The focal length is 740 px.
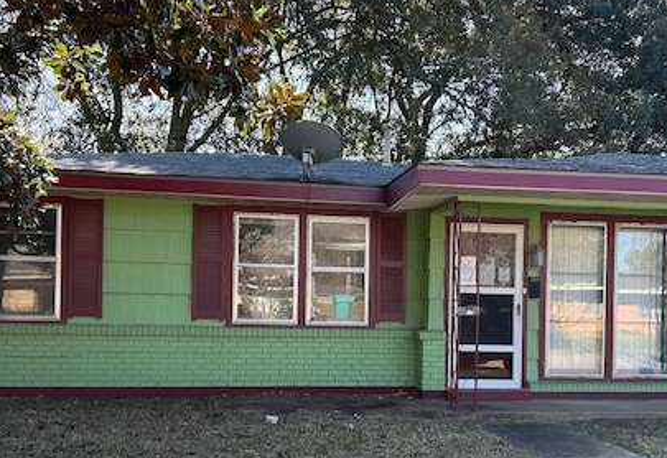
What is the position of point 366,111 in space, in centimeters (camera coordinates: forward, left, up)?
(2084, -93, 326)

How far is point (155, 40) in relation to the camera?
4138mm

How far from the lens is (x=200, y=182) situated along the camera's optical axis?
8619mm

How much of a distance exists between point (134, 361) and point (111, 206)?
6.00ft

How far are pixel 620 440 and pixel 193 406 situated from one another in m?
4.44

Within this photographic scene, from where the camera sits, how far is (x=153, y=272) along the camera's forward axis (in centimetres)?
884

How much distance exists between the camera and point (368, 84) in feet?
65.3

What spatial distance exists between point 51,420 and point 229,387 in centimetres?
219

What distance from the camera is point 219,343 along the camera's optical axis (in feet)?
28.9

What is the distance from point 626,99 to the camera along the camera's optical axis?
18.7 metres

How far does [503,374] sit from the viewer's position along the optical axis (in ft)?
29.0

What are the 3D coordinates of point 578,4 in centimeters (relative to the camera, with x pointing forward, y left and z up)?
(2005, -660, 603)

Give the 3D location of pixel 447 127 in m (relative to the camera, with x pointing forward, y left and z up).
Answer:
(20.40, -3.12, 2.76)

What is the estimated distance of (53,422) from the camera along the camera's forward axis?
23.3 feet

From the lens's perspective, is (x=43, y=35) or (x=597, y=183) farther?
(x=597, y=183)

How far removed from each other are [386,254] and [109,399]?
12.0 ft

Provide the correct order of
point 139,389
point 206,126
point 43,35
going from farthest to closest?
point 206,126 → point 139,389 → point 43,35

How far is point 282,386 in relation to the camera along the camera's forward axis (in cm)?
884

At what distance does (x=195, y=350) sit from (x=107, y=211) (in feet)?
6.27

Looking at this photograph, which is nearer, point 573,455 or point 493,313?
point 573,455

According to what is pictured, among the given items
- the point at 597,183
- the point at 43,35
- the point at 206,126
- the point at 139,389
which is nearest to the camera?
the point at 43,35

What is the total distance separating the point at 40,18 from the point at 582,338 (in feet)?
23.0

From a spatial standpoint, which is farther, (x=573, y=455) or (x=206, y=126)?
(x=206, y=126)
